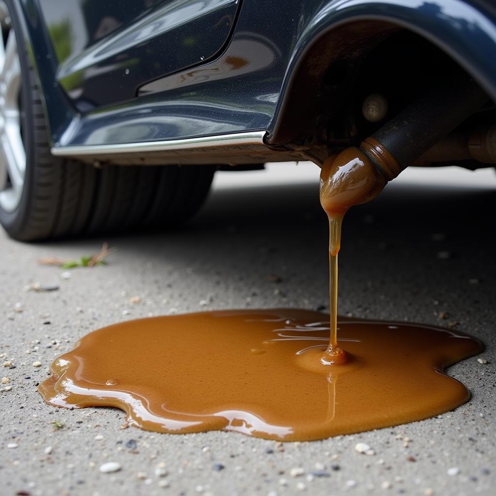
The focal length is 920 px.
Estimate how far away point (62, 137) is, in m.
2.28
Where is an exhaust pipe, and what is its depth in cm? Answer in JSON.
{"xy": [396, 145], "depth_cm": 151.1}
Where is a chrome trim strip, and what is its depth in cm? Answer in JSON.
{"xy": [165, 144], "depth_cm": 182.3}
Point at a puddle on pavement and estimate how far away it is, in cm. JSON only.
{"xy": [271, 360], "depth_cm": 167.1}
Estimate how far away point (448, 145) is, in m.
1.71
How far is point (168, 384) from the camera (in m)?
1.57
